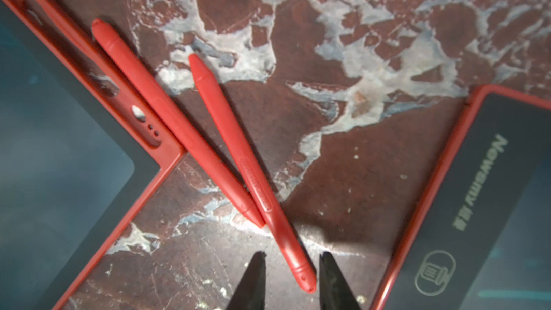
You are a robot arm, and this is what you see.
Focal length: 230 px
Input: In its own camera frame, must the tool tip rise or drop to point straight at the red-framed writing tablet @ (40, 143)?
Output: up
Input: Horizontal alignment with the red-framed writing tablet @ (40, 143) requires moving which way, left or right?
Output: left
Input: What's the approach-axis offset to the red-framed writing tablet @ (40, 143) from the fingertips?
Output: approx. 0.040 m
